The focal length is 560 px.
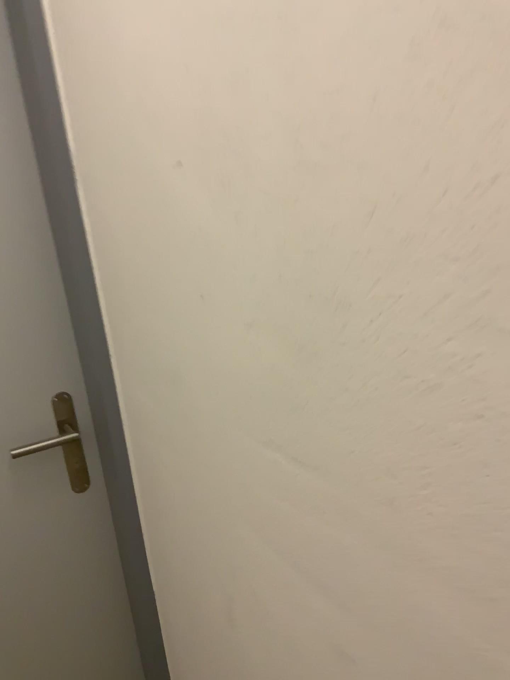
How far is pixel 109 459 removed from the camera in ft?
3.80

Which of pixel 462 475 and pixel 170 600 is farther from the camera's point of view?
pixel 170 600

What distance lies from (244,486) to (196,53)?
0.51 metres

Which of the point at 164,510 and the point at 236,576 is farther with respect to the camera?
the point at 164,510

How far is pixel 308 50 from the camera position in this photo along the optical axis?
1.44ft

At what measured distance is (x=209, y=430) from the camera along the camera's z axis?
783 mm

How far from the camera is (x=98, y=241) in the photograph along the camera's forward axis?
0.98 metres

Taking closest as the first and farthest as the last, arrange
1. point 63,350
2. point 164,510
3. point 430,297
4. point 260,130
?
point 430,297
point 260,130
point 164,510
point 63,350

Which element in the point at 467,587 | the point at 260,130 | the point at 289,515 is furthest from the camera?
the point at 289,515

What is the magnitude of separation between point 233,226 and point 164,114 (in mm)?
185

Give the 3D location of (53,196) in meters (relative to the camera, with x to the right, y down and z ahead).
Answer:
(-0.37, -0.25, 1.04)

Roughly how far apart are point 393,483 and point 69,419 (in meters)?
0.87

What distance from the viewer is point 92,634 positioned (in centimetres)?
130

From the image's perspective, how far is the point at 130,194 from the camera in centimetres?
81

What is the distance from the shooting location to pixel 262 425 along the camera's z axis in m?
0.65

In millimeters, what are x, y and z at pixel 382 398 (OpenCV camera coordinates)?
(106, 54, 465)

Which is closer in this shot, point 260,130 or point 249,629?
point 260,130

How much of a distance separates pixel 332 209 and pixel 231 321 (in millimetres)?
226

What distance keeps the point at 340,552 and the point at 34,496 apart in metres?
0.82

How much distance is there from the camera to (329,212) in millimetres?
464

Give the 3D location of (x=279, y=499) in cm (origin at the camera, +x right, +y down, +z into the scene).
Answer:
(3, 20, 66)

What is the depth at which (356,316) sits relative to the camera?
1.53ft

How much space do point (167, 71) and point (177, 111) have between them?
0.05 metres
